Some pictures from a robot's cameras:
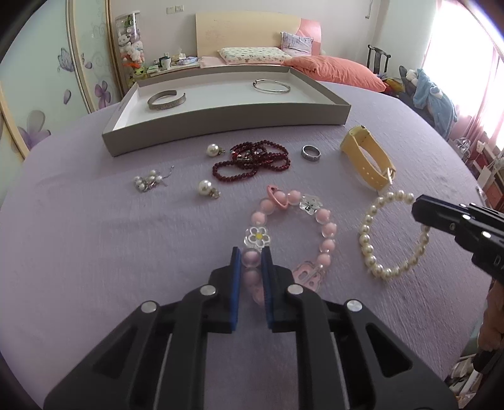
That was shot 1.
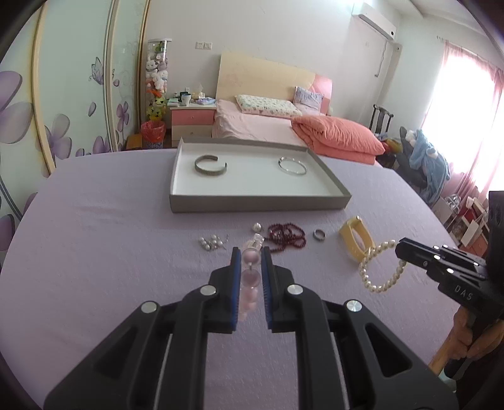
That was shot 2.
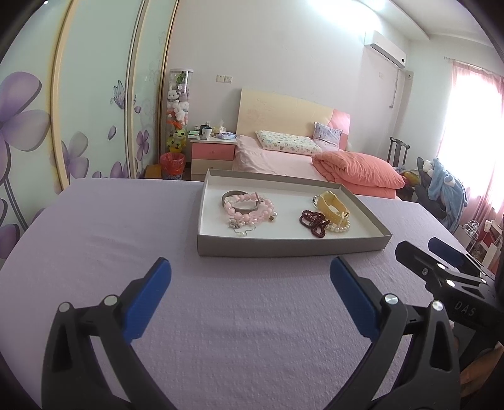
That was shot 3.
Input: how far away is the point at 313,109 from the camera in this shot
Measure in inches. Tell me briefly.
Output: It's 81.2 inches away.
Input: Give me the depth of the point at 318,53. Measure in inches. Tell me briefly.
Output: Maybe 67.7 inches.
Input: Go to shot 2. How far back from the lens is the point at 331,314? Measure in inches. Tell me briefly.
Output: I'd estimate 2.6 inches.
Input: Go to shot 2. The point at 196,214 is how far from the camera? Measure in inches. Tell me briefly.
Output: Roughly 11.2 inches.
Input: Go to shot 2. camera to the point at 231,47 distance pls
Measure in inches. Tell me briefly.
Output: 62.1 inches or so.
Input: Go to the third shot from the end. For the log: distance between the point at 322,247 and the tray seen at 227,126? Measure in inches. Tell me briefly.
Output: My estimate is 6.4 inches.
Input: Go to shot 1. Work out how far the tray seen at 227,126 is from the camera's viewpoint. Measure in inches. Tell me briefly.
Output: Roughly 8.2 inches.
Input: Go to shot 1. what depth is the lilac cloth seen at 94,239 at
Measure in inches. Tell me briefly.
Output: It's roughly 4.9 inches from the lens.
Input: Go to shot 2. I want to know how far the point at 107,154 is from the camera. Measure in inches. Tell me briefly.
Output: Depth: 14.3 inches.
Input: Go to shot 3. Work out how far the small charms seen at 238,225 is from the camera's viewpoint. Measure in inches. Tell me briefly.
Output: Approximately 11.6 inches.
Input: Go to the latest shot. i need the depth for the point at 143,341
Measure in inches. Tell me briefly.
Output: 4.9 inches.
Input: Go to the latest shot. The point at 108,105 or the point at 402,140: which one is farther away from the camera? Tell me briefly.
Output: The point at 402,140, by depth.
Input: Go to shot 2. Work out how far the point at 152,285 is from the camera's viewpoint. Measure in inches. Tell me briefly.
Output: Roughly 7.4 inches from the viewpoint.
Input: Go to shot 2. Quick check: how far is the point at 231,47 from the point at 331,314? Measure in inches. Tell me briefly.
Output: Straight line: 92.1 inches.
